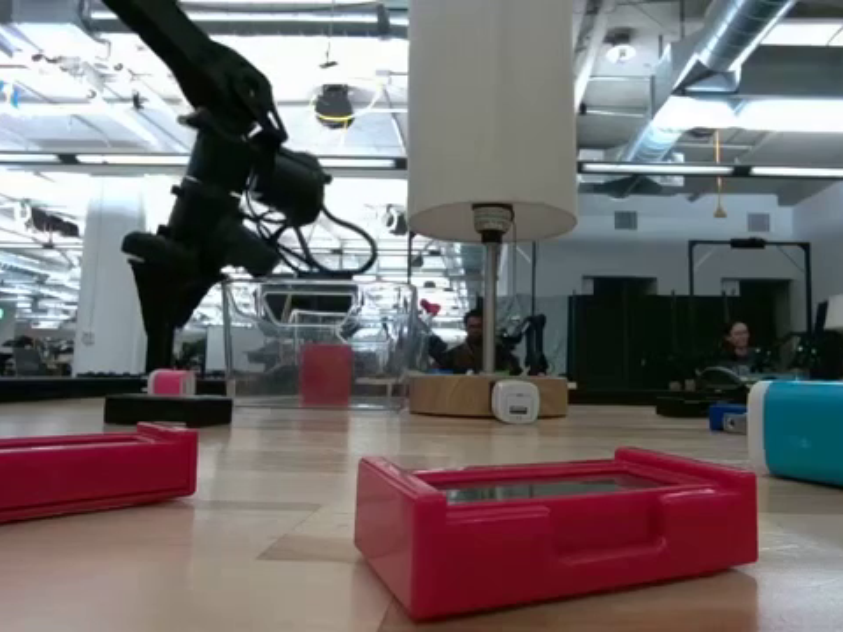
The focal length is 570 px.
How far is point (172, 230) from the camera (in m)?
0.56
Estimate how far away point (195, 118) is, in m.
0.54
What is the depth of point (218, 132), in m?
0.55
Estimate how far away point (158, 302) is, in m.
0.54
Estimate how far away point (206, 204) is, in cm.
55.7
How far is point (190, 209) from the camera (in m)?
0.56
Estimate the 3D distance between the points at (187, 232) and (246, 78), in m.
0.16
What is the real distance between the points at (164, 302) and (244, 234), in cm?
9.9
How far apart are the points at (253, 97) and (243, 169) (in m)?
0.07
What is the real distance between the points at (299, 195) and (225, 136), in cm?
9.2
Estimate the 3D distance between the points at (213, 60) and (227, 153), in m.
0.09
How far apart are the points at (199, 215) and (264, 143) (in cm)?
10.4
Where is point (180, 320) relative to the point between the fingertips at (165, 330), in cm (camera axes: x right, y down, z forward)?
-0.1, -1.1, 3.0
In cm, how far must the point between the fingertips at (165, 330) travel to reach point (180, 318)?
3.3
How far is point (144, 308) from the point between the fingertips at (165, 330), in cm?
5.0
